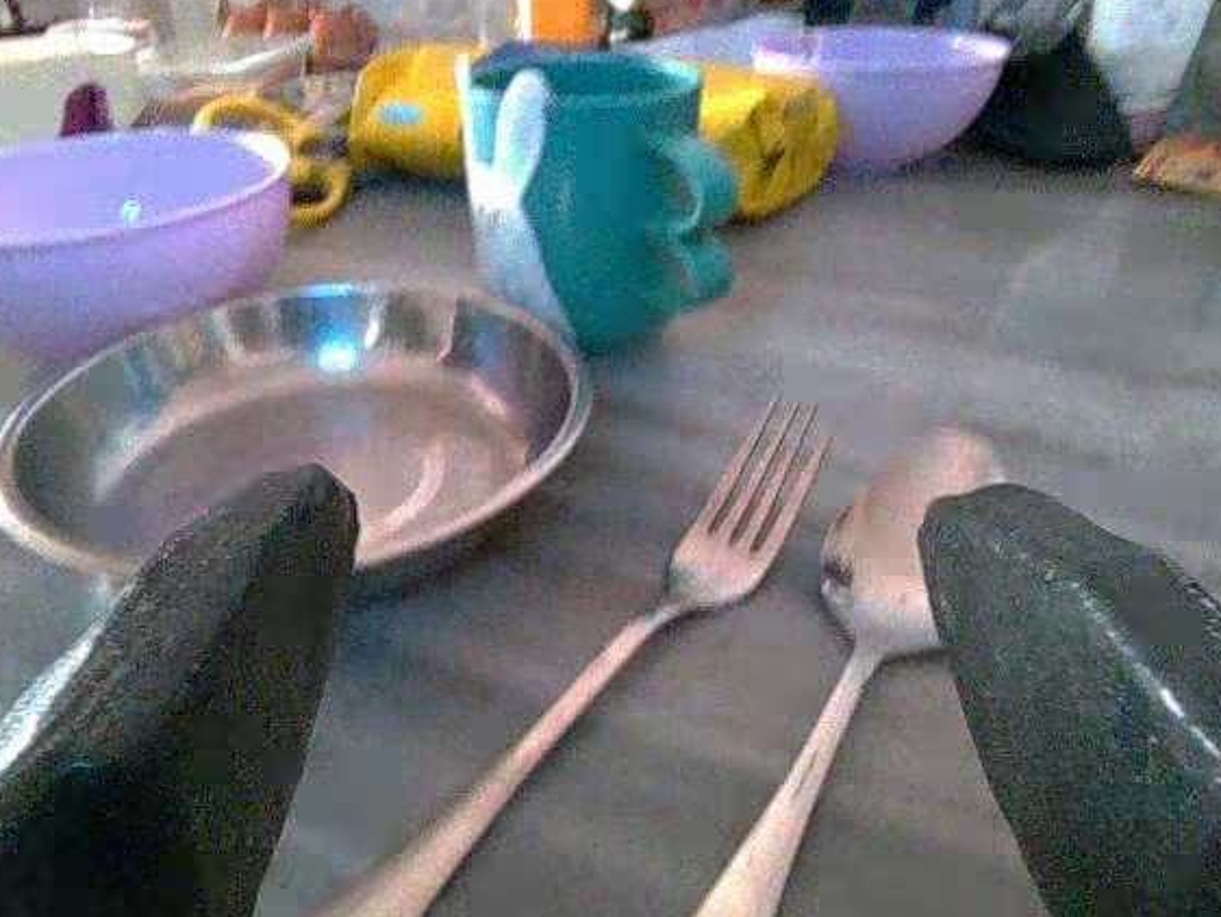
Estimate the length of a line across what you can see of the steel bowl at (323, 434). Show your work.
Real size ≈ 15.3 cm
Opposite edges: (2, 426), (577, 441)
Apparent size = √((577 - 2)² + (441 - 426)²) = 575 px
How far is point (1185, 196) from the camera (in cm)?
46.2
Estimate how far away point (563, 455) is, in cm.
21.7
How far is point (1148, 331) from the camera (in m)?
0.332
